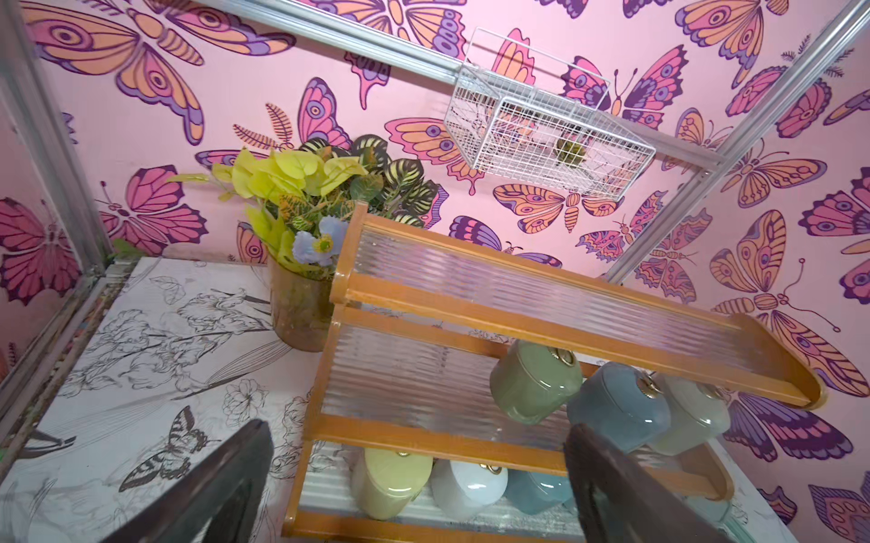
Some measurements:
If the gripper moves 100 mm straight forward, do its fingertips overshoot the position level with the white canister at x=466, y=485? no
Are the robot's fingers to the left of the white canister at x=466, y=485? yes
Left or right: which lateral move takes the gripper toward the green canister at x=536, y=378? right
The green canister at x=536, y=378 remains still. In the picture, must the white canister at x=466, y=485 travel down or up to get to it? up
